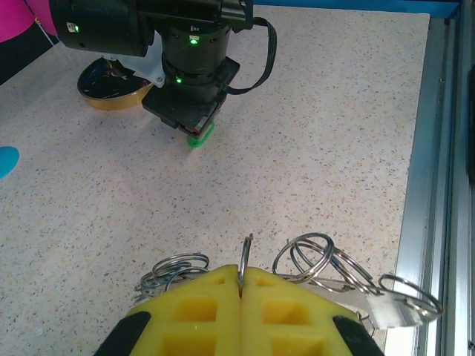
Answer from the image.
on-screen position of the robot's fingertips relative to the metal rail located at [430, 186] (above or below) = below
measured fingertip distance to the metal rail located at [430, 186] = 29 cm
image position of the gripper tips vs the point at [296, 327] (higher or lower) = higher
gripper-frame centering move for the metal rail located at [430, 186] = right by 20 cm, down by 7 cm
